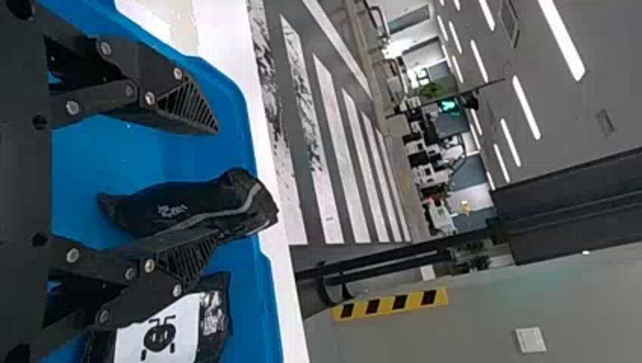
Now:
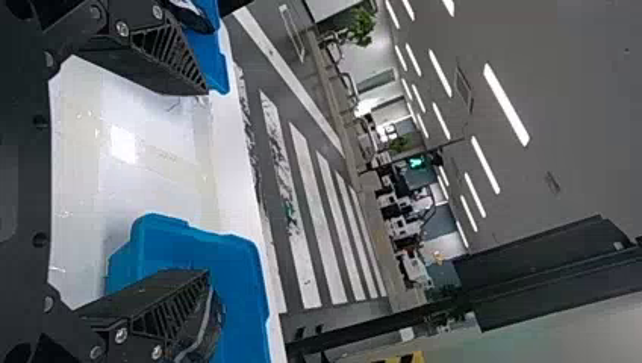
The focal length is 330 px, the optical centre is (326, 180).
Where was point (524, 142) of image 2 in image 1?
[578, 77]
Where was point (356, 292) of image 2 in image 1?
[380, 234]
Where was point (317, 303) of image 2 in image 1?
[339, 239]
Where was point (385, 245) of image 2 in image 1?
[411, 192]
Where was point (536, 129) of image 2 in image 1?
[595, 59]
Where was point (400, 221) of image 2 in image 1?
[428, 169]
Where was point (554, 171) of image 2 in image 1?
[611, 108]
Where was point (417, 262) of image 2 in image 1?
[443, 211]
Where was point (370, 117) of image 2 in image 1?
[400, 60]
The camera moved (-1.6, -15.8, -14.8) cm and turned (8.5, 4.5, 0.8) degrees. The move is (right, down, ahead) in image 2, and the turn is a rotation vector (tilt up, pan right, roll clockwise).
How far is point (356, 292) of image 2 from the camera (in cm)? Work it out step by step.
Match in image 1: (380, 234)
Lens distortion: small
Without the rotation = (380, 234) rotated by (-8.5, -4.5, -0.8) degrees = (356, 285)
Parallax in y = 285 - 292 = -7 px, too small to triangulate
Estimated depth ~ 433.2 cm
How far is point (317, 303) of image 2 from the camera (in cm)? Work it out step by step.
Match in image 1: (339, 239)
Lens distortion: small
Without the rotation = (339, 239) rotated by (-8.5, -4.5, -0.8) degrees = (314, 291)
Parallax in y = 291 - 303 = -12 px
Pixels from centre = 291 - 180 = 111 px
Depth = (focal length * move down - pixels from centre * move ahead) / parallax = (330 * (-15.8) - 111 * (-14.8)) / (-12) = (-5214 - (-1642.8)) / (-12) = -3571.2 / (-12) = 297.6 cm
